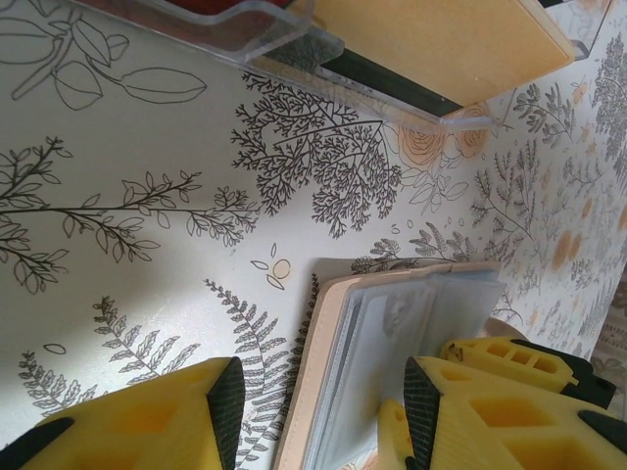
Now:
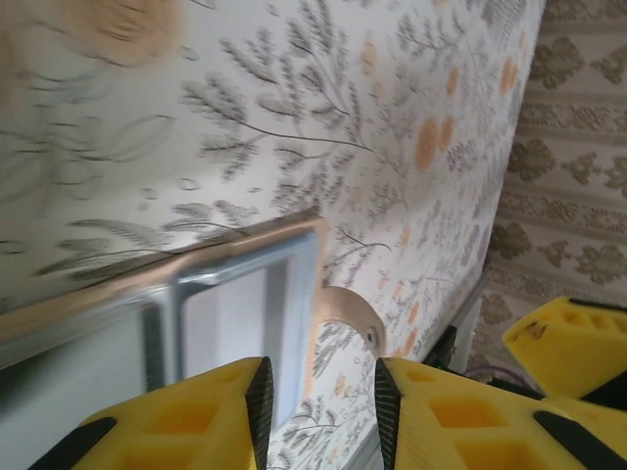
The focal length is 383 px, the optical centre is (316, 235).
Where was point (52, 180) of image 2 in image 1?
[430, 199]
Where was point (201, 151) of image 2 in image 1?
[471, 206]
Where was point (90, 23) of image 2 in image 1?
[463, 137]
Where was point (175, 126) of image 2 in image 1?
[468, 190]
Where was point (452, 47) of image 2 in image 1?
[591, 184]
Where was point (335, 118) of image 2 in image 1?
[522, 211]
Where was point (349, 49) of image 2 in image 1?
[538, 170]
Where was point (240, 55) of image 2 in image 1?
[498, 162]
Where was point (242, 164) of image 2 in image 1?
[480, 220]
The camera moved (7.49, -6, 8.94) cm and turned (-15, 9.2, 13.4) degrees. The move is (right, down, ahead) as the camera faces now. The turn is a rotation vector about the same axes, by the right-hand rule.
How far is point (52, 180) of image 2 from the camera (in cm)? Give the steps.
Same point in image 1: (430, 199)
Lens distortion: small
With the camera's turn undone = (430, 199) rotated by (15, -9.2, -13.4) degrees = (348, 77)
Parallax in x = 348 - 52 = 296 px
Pixels from centre = 348 - 316 = 32 px
Depth = (focal length * move right - pixels from centre * move ahead) / parallax = (383 * 7.49 - 32 * 8.94) / 296 = (2868.67 - 286.08) / 296 = 2582.59 / 296 = 8.7 cm
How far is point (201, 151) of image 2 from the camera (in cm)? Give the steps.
Same point in image 1: (471, 206)
Lens distortion: small
With the camera's turn undone = (471, 206) rotated by (15, -9.2, -13.4) degrees = (388, 76)
Parallax in x = 388 - 201 = 187 px
Pixels from centre = 388 - 316 = 72 px
Depth = (focal length * move right - pixels from centre * move ahead) / parallax = (383 * 7.49 - 72 * 8.94) / 187 = (2868.67 - 643.68) / 187 = 2224.99 / 187 = 11.9 cm
